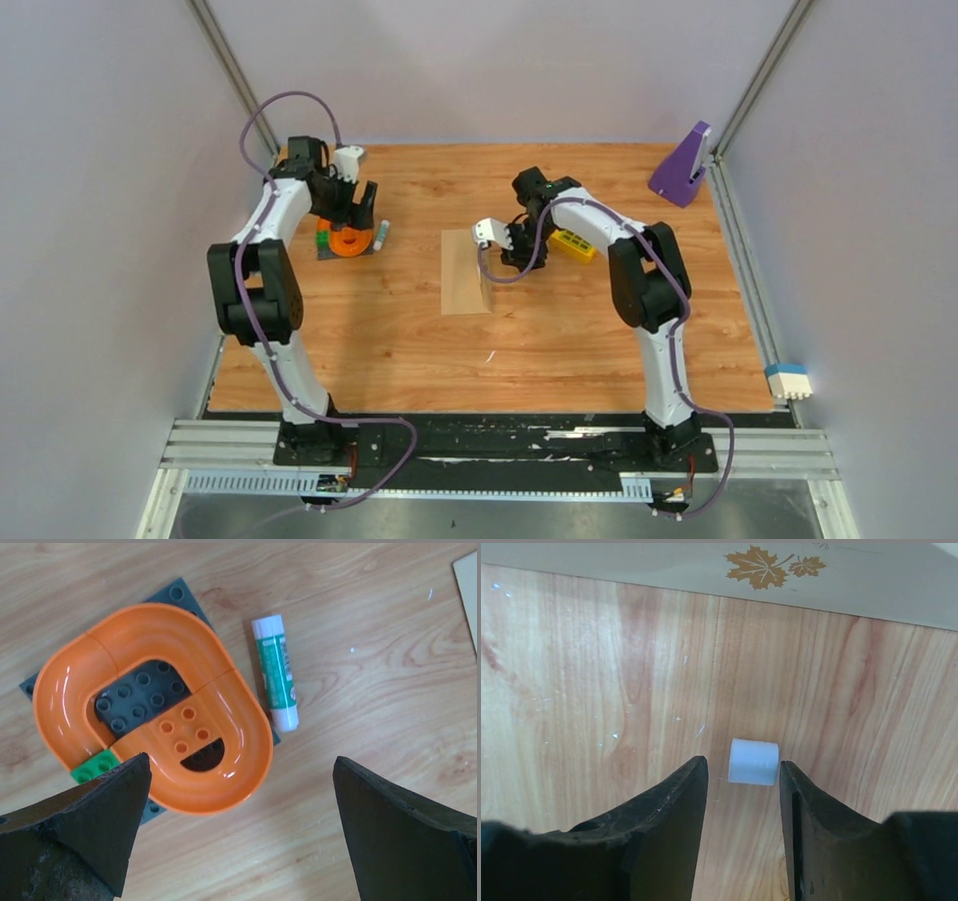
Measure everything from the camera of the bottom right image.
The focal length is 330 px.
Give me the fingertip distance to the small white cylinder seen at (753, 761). ~0.8 centimetres.
